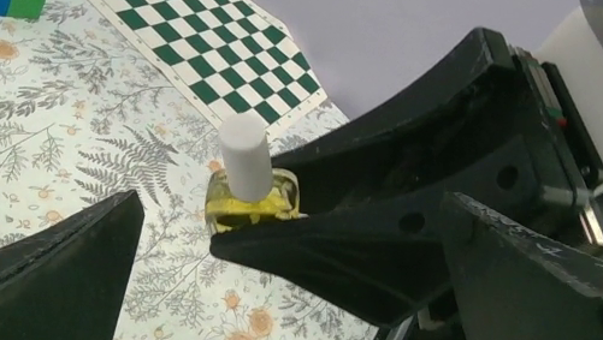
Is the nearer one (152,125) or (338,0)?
(152,125)

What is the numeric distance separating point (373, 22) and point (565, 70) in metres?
0.73

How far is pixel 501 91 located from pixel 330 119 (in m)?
0.70

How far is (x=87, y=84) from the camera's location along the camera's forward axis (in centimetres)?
59.8

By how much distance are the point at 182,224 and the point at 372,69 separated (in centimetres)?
48.5

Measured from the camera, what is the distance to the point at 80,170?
1.720ft

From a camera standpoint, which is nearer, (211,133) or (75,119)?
(75,119)

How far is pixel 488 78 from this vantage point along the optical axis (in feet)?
0.56

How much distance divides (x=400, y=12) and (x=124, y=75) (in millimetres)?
456

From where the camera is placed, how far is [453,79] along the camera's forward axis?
17.6cm

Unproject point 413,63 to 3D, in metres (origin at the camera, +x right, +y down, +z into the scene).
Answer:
(0.188, -0.181, 0.864)

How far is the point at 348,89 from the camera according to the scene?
936 mm

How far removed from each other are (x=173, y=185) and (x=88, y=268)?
0.48 meters

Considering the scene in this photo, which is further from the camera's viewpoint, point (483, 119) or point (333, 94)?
point (333, 94)

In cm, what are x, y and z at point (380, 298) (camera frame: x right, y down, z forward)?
(3.0, 4.9, 20.2)

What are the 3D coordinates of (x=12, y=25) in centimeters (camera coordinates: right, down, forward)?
(-33.4, -16.7, 58.1)

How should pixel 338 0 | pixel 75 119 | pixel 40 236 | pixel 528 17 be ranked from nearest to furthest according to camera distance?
pixel 40 236 → pixel 75 119 → pixel 528 17 → pixel 338 0

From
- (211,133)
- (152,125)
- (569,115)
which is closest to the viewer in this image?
(569,115)

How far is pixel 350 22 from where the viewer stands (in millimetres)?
887

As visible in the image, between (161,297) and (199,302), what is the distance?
0.04 metres

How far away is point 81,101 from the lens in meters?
0.58

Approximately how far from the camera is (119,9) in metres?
0.72

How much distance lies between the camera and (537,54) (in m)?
0.18
